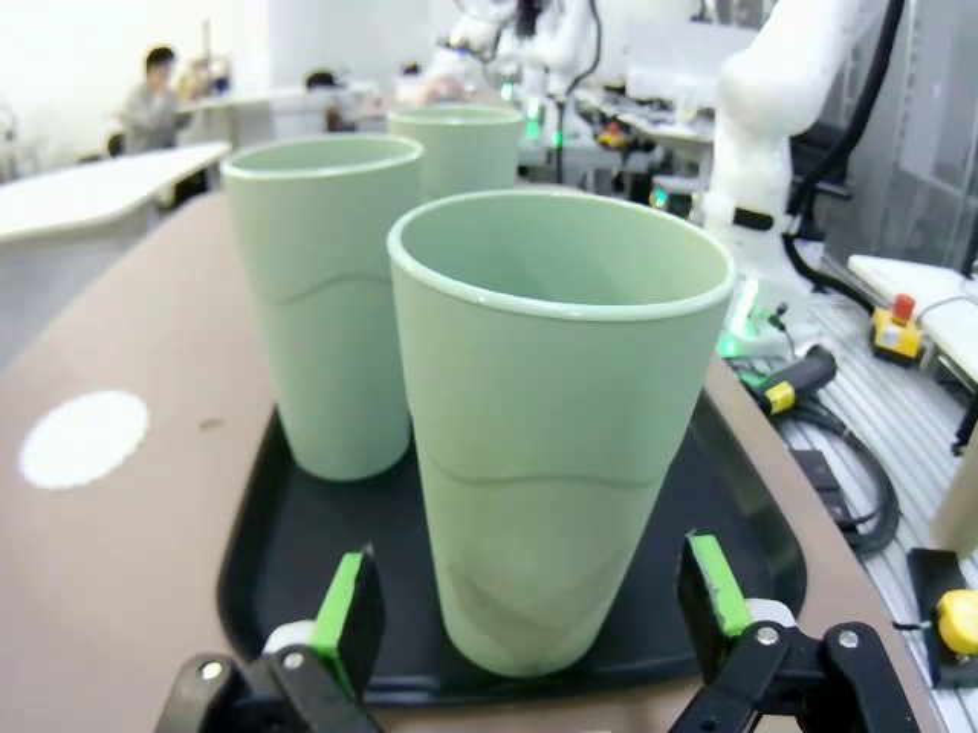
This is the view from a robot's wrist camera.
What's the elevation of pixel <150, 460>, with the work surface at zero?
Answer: 0 mm.
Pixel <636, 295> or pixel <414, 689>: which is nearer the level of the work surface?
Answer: Pixel <414, 689>.
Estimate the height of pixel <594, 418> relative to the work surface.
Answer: 136 mm.
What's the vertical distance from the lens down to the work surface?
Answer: 205 mm.
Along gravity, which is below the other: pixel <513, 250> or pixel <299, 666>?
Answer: Pixel <299, 666>.
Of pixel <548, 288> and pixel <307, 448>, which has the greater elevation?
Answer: Pixel <548, 288>.
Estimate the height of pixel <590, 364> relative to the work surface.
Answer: 149 mm.
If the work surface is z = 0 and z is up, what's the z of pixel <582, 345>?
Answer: 153 mm.
